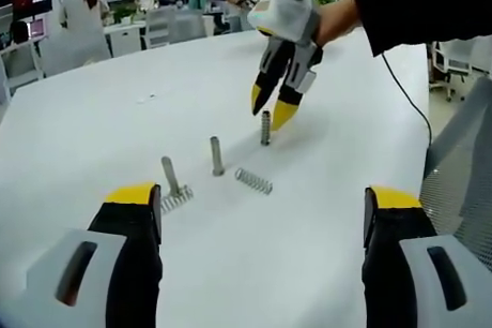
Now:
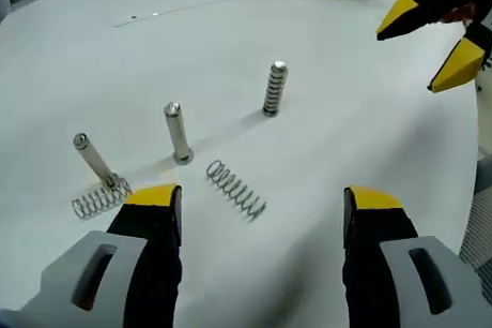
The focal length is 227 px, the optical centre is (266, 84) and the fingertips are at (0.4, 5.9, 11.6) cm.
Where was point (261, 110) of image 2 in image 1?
[260, 142]
